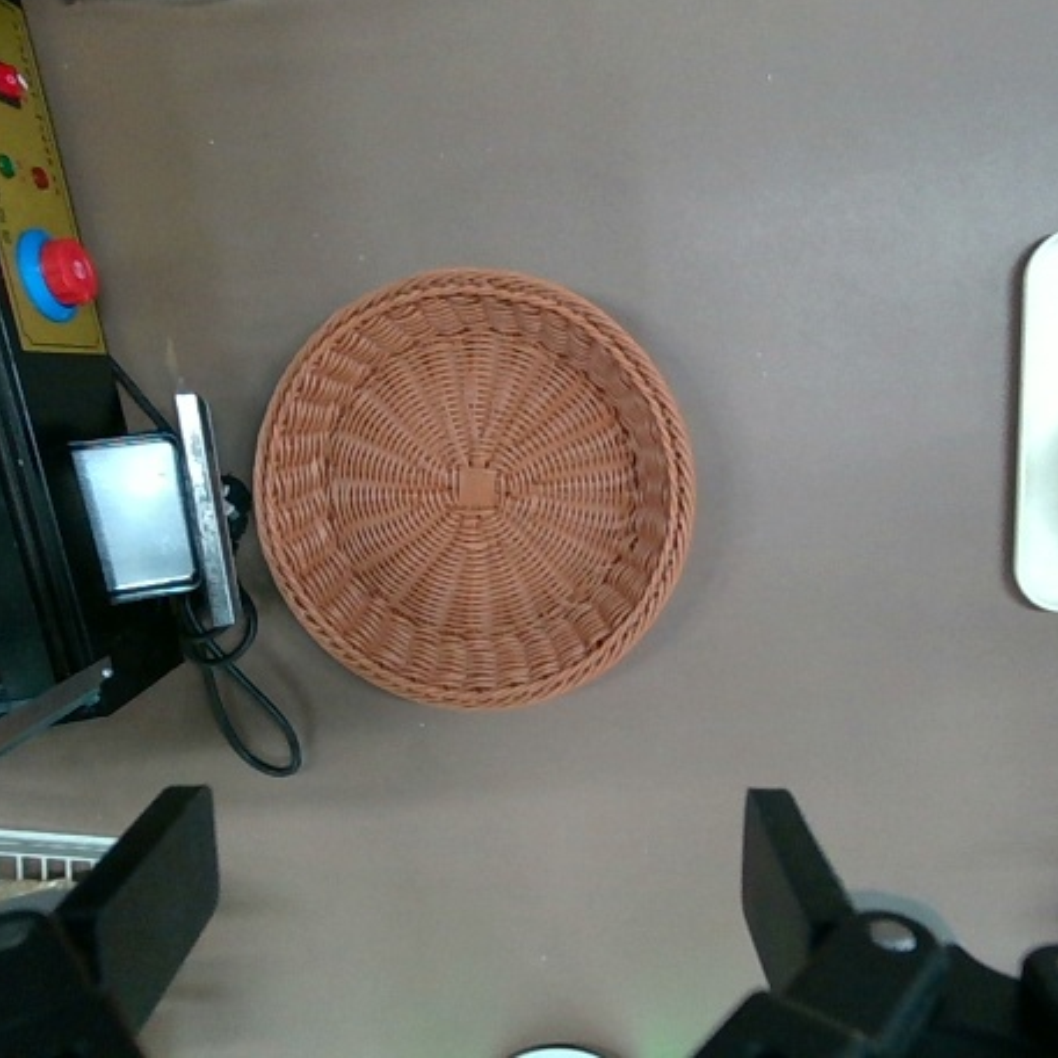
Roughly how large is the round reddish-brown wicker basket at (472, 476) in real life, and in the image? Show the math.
Physical size ≈ 28.8 cm
Edge pixels: (474, 270), (474, 706)
Size in the image = 706 - 270 = 436 px
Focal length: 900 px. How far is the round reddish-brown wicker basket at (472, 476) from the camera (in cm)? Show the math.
Distance from the camera = focal length × physical size / size in the image = 900 × 28.8 / 436 = 59.4 cm
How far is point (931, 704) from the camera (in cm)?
66.1
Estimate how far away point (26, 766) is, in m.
0.693
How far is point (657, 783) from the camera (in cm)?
67.8
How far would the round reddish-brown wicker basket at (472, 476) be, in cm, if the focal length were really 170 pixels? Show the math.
Distance from the camera = focal length × physical size / size in the image = 170 × 28.8 / 436 = 11.2 cm
